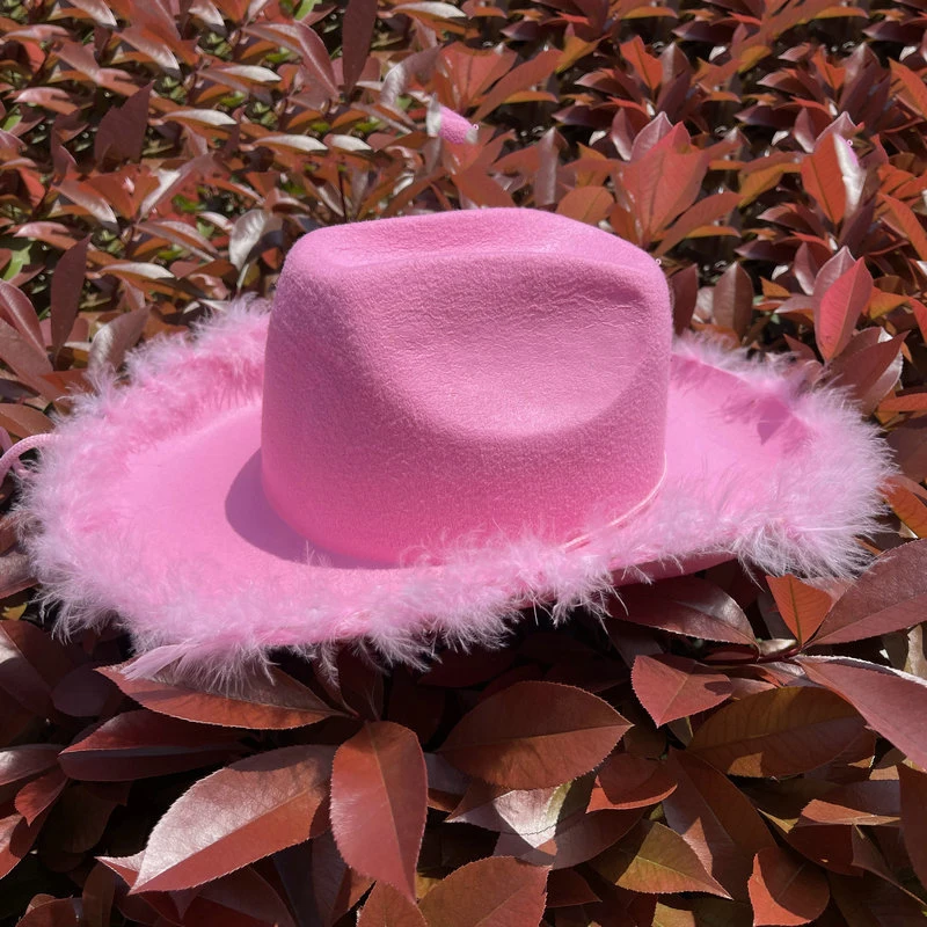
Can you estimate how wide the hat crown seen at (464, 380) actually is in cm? 18.9 cm
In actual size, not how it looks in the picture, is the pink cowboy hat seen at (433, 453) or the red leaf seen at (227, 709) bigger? the pink cowboy hat
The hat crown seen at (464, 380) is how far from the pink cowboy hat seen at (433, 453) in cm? 3.9 cm
